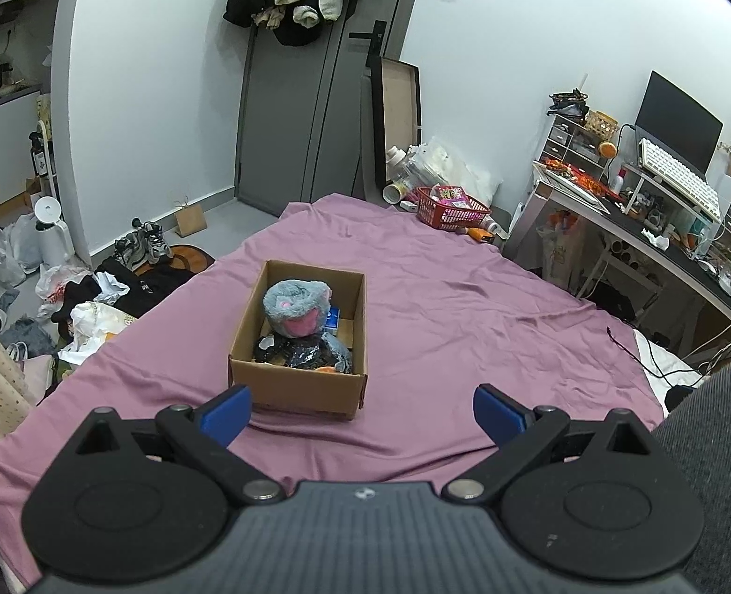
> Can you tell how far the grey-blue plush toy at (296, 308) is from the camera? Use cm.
Maybe 44.7 cm.
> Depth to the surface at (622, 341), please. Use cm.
The camera is 67.4 cm from the surface at (622, 341).
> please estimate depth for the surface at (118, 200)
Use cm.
Roughly 113.8 cm.
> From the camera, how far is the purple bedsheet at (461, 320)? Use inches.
Around 24.1 in.
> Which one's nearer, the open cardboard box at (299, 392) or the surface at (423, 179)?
The open cardboard box at (299, 392) is nearer the lens.
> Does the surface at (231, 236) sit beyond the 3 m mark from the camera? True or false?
false
